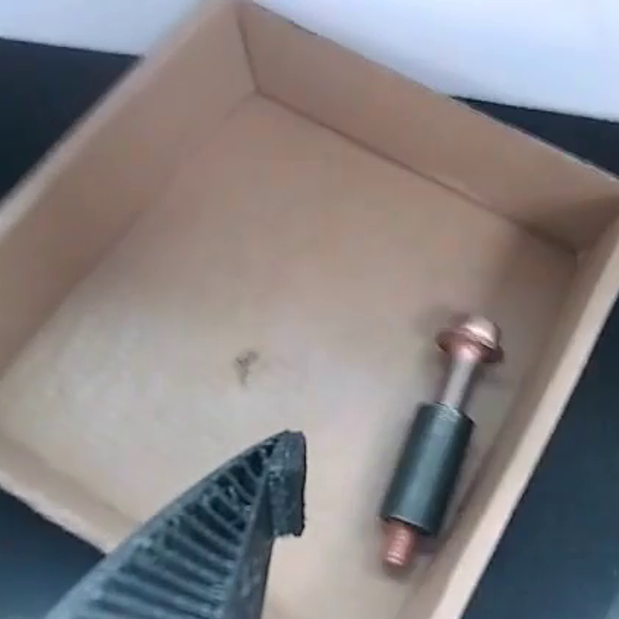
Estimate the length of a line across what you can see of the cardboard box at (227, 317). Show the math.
True size: about 15.8 cm
Edge pixels: (1, 204), (533, 471)
Size in the image = sqrt((533 - 1)^2 + (471 - 204)^2) = 595 px
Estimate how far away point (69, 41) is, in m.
0.257
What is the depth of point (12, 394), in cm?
20.5
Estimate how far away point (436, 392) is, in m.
0.205
